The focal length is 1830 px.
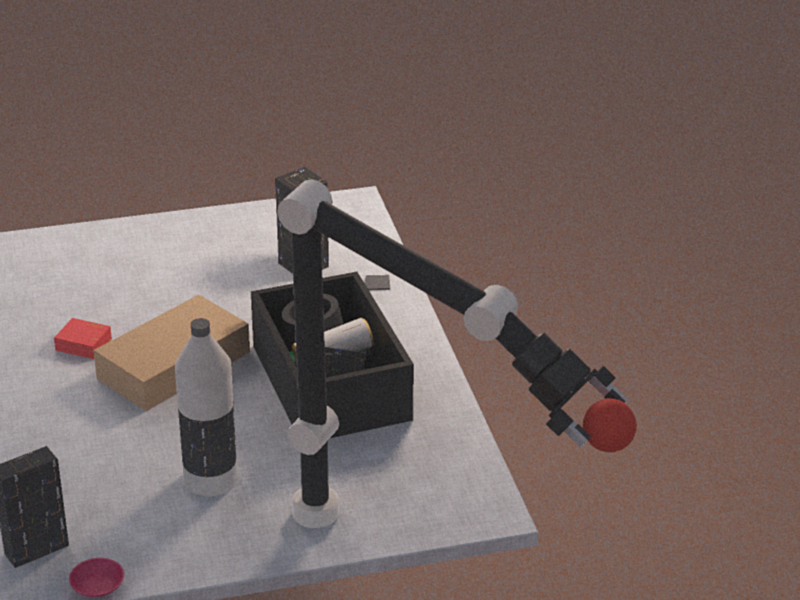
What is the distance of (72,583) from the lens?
2771 mm

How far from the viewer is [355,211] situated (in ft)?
12.125

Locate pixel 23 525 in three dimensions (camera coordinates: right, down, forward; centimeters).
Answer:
(-57.4, 34.4, 278.6)

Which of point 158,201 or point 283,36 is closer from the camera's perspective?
point 158,201

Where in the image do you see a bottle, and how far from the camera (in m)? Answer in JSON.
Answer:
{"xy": [206, 414], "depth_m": 2.869}

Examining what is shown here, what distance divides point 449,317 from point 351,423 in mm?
1713

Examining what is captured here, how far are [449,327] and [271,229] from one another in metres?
1.187

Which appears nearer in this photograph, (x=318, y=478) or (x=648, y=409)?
(x=318, y=478)

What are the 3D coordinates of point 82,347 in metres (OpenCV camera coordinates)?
(-0.567, 0.085, 3.265)

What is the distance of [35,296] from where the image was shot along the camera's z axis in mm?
3437

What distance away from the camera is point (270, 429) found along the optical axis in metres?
3.108

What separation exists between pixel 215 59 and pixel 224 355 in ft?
10.750

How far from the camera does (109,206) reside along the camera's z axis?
17.156 ft

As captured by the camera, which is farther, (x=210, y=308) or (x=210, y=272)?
(x=210, y=272)

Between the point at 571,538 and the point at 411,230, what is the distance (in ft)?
4.378

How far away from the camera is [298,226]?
2588 millimetres

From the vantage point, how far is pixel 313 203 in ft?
8.458

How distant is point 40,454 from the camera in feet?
9.093
